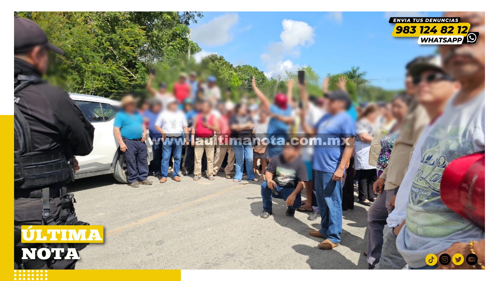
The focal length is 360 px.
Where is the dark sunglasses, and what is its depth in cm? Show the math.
Location: (431, 78)
Opposite edges: (412, 80), (453, 78)
Size in pixels = √((453 - 412)² + (80 - 78)²) = 41 px
Actual size ≈ 14.1 cm
Distance from the camera = focal length × actual size / size in pixels = 360 × 14.1 / 41 = 123.8 cm
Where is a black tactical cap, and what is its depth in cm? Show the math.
Location: (30, 36)
Opposite edges: (14, 27), (63, 54)
Size in pixels = √((63 - 14)² + (54 - 27)²) = 56 px
Actual size ≈ 24.8 cm
Distance from the camera = focal length × actual size / size in pixels = 360 × 24.8 / 56 = 159.4 cm
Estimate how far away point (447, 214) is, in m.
1.21
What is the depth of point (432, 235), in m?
1.25
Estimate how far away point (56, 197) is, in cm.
172.2
